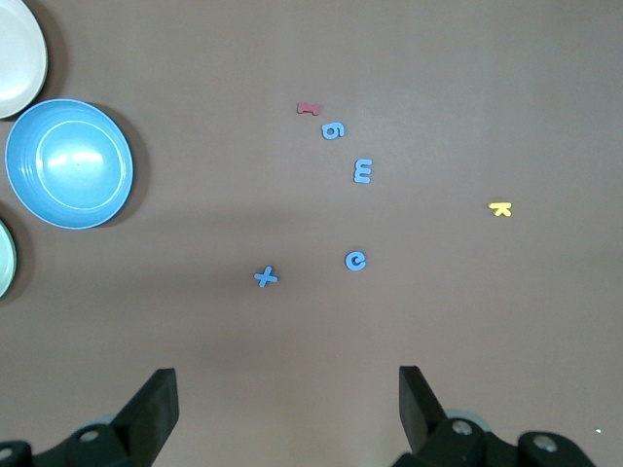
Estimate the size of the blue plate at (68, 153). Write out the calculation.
Actual size ~ 20.0 cm
Opposite edges: (69, 99), (69, 228)
Size in pixels = 228 - 99 = 129 px
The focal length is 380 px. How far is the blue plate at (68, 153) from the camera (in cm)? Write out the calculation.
Depth = focal length * actual size / size in pixels = 380 * 20.0 / 129 = 58.9 cm
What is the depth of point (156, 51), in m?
0.57
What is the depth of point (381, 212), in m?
0.60
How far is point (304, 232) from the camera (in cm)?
61.3
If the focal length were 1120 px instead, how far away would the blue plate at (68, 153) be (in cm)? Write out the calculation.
Depth = focal length * actual size / size in pixels = 1120 * 20.0 / 129 = 173.6 cm
